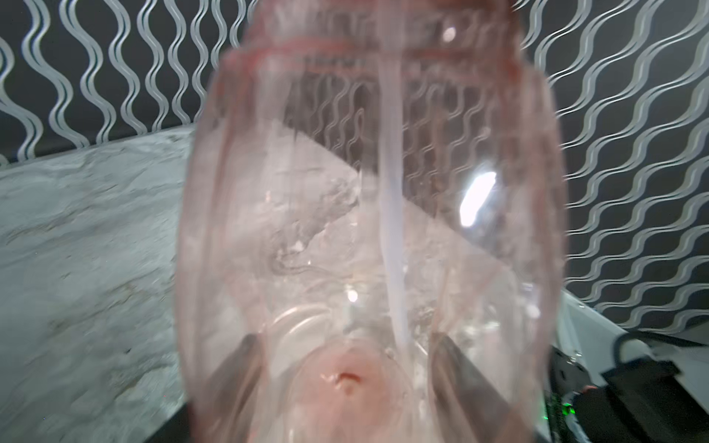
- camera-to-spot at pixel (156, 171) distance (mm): 358
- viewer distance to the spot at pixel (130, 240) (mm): 279
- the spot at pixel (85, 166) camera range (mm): 320
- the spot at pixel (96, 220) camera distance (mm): 280
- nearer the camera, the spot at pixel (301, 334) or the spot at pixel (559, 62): spot at pixel (301, 334)
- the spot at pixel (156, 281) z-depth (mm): 262
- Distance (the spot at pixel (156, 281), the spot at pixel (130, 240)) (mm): 59
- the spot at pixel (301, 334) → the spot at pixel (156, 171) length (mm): 312
